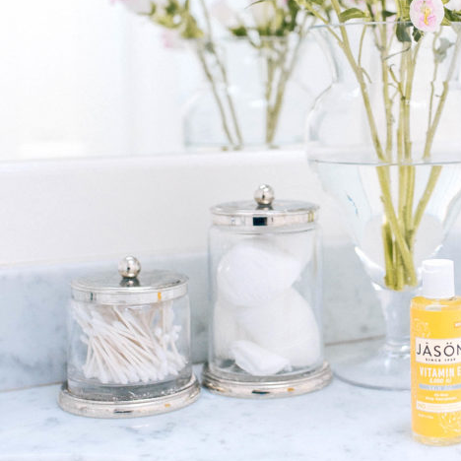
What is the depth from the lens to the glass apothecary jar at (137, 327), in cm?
71.9
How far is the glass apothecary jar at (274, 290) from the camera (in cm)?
76.6
